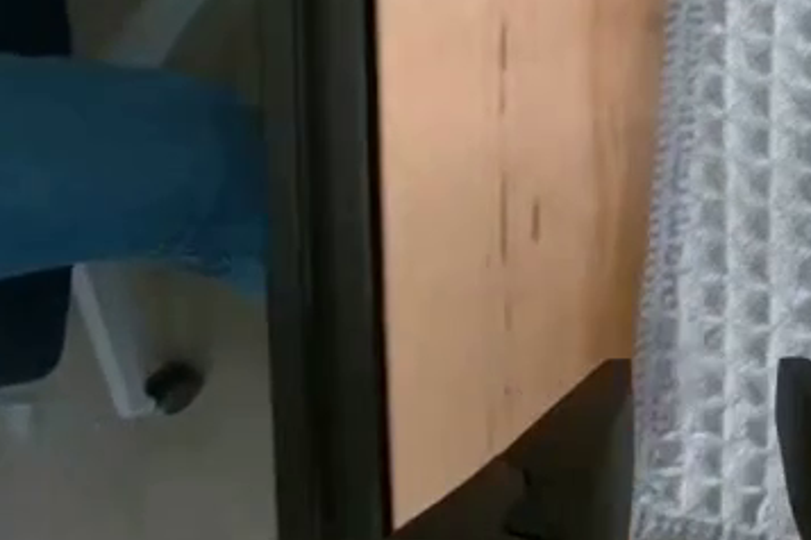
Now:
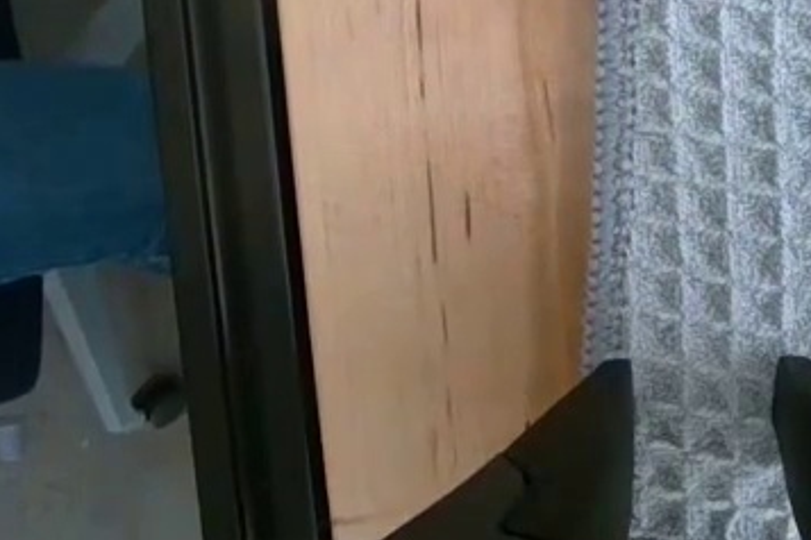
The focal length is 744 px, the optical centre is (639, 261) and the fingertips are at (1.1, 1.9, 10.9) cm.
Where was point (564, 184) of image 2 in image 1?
[625, 199]
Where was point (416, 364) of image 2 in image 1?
[481, 355]
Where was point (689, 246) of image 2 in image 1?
[734, 256]
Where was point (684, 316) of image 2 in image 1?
[728, 319]
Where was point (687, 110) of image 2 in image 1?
[738, 136]
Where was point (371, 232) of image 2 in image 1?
[446, 232]
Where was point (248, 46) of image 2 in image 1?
[348, 62]
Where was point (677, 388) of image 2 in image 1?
[718, 384]
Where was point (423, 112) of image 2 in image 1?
[502, 126]
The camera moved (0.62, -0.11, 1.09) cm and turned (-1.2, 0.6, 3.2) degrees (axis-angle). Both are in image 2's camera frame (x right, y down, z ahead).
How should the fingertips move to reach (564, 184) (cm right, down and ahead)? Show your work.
In image 1: (625, 199)
Lens distortion: small
With the camera's turn undone = (625, 199) rotated by (1.2, -0.6, -3.2) degrees = (613, 184)
Shift in x = 613 - 564 = 49 px
Pixels from centre = 613 - 639 = -26 px
Depth = (focal length * move right - pixels from centre * move ahead) / shift = (744 * 0.62 - (-26) * 1.09) / 49 = (461.28 - (-28.34)) / 49 = 489.62 / 49 = 10.0 cm
Right of the camera = (x - centre x) * depth / focal length = (564 - 639) * 10.0 / 744 = -1.0 cm
Down from the camera = (y - centre y) * depth / focal length = (184 - 261) * 10.0 / 744 = -1.0 cm
From the fingertips = (right, down, depth) - fingertips = (-1.0, -1.0, 10.0) - (1.1, 1.9, 10.9) = (-2.1, -2.9, -0.9) cm
Would closing now pinch that exact spot? no
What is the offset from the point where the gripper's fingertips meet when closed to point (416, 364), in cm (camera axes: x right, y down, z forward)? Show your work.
In image 1: (481, 355)
Lens distortion: small
With the camera's turn undone = (481, 355) rotated by (1.2, -0.6, -3.2) degrees = (478, 348)
Shift in x = 478 - 416 = 62 px
Pixels from centre = 478 - 639 = -161 px
Depth = (focal length * move right - pixels from centre * move ahead) / shift = (744 * 0.62 - (-161) * 1.09) / 62 = (461.28 - (-175.49)) / 62 = 636.77 / 62 = 10.3 cm
Right of the camera = (x - centre x) * depth / focal length = (416 - 639) * 10.3 / 744 = -3.1 cm
Down from the camera = (y - centre y) * depth / focal length = (364 - 261) * 10.3 / 744 = 1.4 cm
From the fingertips = (right, down, depth) - fingertips = (-3.1, 1.4, 10.3) - (1.1, 1.9, 10.9) = (-4.2, -0.5, -0.6) cm
Would closing now pinch that exact spot? maybe
